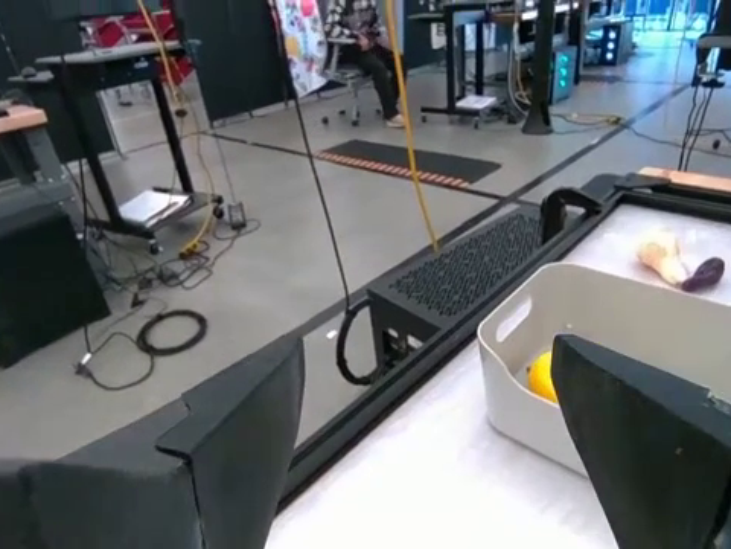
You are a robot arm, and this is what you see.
- Along the viewing direction, how far away is the spot at pixel (277, 95)? In m, please. A rough figure will do. Answer in JSON.
- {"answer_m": 5.5}
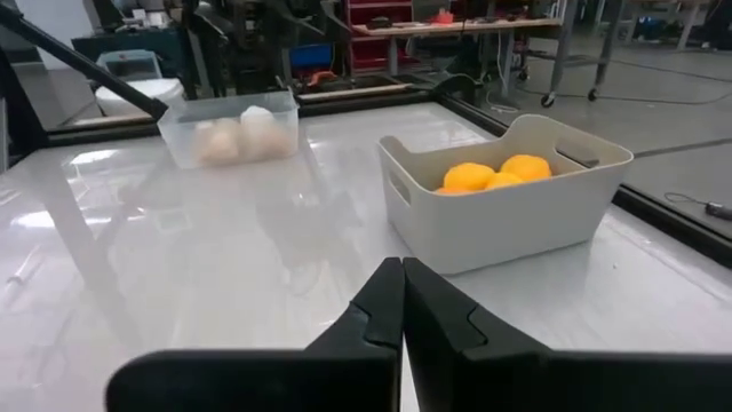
- Along the viewing direction, how far away is the spot at pixel (440, 168)? In m, please. A rough figure will do. Answer in JSON.
- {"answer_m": 0.4}
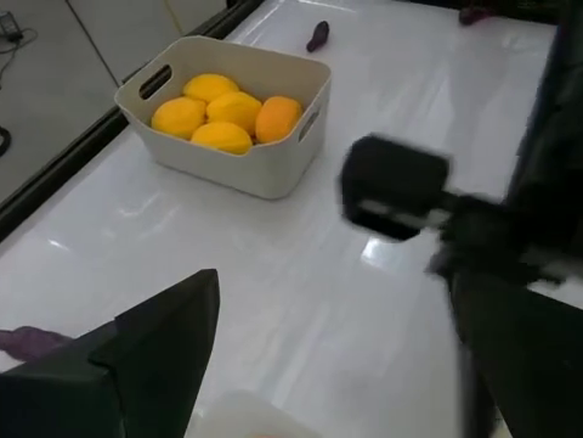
- Along the viewing direction, how far away is the spot at pixel (366, 343)? In m, please. A rough figure will do. Answer in JSON.
- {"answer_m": 0.3}
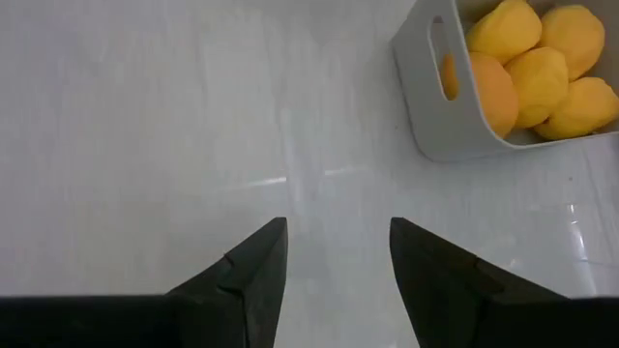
- Along the viewing direction, how far away is the spot at pixel (138, 174)? In m, please. A rough figure will do. Answer in JSON.
- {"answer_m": 0.2}
